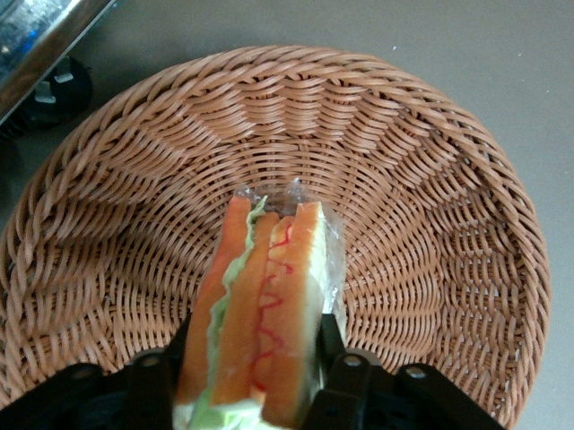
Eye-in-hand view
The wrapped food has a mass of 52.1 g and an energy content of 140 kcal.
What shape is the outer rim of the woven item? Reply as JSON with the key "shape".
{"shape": "round"}
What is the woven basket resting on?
The woven basket is on a grey surface.
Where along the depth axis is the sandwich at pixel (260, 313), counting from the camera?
5.1in.
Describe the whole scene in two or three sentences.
A black gripper holds a sandwich-like item in clear plastic wrap, with orange-brown bread, green leaves and a red squiggle. Behind it is a brown woven basket on a plain grey surface. Part of a shiny metal-edged object and something black show at the top left.
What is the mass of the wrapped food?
52.1 g
